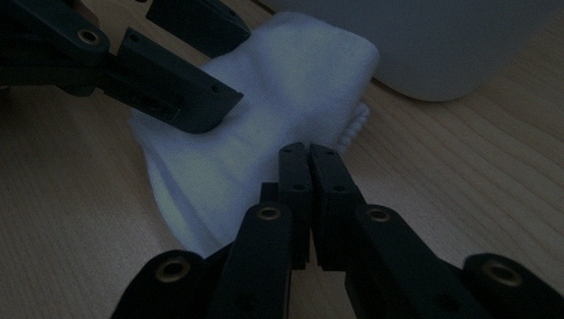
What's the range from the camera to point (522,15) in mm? 94
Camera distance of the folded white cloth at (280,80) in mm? 120
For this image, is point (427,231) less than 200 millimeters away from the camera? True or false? true
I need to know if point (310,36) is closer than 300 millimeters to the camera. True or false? true
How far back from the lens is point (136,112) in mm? 115
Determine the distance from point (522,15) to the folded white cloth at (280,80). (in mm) 84
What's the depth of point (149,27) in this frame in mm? 172
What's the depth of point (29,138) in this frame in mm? 139
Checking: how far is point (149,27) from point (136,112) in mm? 85
